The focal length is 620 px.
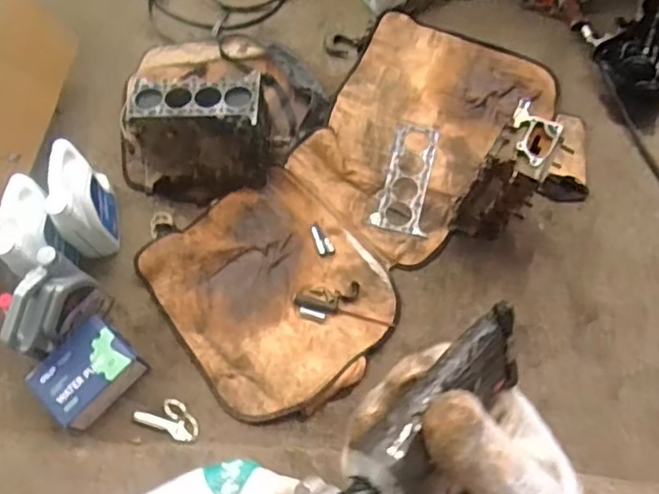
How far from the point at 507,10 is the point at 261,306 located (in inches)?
44.85

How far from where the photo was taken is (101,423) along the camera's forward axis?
1.435 metres

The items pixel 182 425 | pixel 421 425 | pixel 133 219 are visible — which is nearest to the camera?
pixel 421 425

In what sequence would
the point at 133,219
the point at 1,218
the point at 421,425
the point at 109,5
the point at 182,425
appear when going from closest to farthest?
the point at 421,425
the point at 1,218
the point at 182,425
the point at 133,219
the point at 109,5

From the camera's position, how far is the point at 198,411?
144.6 cm

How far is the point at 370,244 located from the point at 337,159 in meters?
0.246

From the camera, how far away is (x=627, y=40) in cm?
172.2

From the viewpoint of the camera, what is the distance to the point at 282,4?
1.881m

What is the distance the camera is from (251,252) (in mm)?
1564

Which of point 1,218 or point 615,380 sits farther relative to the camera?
point 615,380

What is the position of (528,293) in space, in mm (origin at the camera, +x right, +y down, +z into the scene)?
(493, 115, 1559)

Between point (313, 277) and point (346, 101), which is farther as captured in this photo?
point (346, 101)

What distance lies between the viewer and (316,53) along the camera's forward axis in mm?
1783

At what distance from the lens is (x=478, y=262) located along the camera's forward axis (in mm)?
1579

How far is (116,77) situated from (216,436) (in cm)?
104.0

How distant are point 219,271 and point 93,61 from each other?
2.422 feet

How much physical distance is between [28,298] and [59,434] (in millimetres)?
346

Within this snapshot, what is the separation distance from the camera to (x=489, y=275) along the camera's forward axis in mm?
1576

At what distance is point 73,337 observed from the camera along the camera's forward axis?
4.658 ft

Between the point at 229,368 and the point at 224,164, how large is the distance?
512mm

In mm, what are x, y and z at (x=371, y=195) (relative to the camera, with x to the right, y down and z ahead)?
(109, -133, 1630)

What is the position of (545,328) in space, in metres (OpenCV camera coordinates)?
(0.517, 0.196, 1.513)
